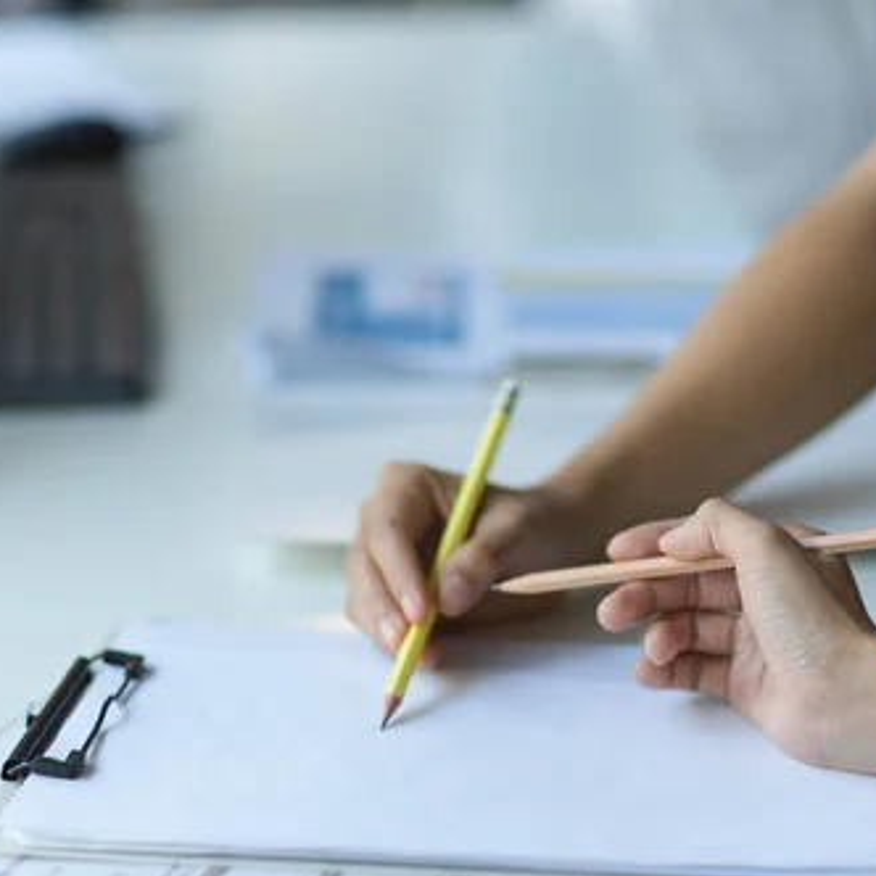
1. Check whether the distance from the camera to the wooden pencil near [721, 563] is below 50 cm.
no
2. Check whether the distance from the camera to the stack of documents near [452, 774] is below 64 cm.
no
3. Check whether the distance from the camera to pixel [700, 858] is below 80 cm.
no
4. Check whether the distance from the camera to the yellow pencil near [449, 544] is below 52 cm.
no
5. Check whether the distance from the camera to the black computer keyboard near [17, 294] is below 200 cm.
yes
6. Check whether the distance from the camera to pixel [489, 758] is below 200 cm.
yes
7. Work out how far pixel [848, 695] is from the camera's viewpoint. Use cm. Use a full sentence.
Relative to the camera, pixel [848, 695] sits at a depth of 115.6 cm.
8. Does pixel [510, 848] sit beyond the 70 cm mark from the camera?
yes
